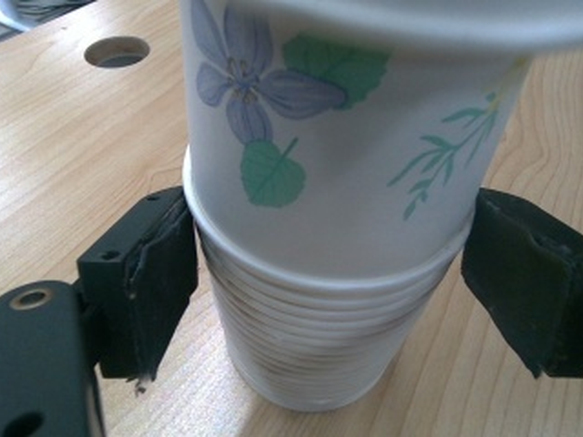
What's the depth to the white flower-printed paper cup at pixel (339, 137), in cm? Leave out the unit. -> 5.1
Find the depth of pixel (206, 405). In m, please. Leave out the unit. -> 0.154
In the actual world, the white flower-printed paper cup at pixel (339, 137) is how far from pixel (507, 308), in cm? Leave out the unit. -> 5.8
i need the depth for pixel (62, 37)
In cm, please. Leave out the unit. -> 32.4
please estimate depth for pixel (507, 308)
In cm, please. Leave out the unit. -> 8.2
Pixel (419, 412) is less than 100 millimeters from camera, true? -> no
